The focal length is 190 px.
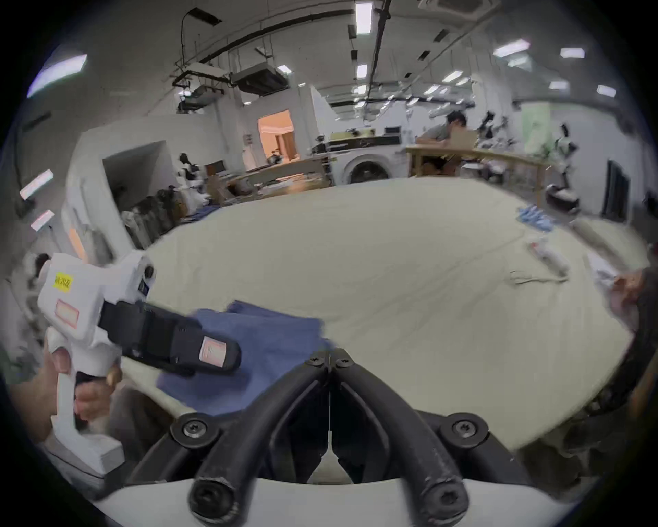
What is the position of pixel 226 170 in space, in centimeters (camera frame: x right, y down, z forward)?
(-311.7, -283.7, 496.4)

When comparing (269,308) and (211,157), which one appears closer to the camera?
(269,308)

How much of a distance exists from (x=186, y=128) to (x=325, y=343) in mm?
6452

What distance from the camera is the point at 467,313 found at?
21.8 centimetres

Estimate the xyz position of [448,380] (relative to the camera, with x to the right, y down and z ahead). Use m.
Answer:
(0.126, 0.123, 0.157)

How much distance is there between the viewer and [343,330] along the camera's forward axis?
24.5 cm

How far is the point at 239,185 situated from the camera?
532.6 centimetres

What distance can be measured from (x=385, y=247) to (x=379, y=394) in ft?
1.151

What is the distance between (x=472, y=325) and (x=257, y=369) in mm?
271

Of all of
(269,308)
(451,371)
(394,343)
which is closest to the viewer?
(451,371)

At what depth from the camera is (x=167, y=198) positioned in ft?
11.105

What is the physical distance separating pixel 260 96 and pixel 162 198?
4395 mm

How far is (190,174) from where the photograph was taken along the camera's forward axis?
2.943 meters

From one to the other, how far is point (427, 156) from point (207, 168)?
5234 millimetres

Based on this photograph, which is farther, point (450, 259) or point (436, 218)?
point (436, 218)

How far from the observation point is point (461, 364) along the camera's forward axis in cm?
16.6

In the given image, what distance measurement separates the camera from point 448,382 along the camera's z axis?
155 millimetres

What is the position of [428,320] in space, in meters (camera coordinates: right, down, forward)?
(0.130, 0.075, 0.227)

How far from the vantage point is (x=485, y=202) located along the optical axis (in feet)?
1.824

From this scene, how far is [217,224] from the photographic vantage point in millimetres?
836

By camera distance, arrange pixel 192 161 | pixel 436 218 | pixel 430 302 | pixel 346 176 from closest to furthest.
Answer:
pixel 430 302 → pixel 436 218 → pixel 346 176 → pixel 192 161

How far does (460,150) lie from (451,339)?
1645mm

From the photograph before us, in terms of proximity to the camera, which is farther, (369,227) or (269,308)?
(369,227)
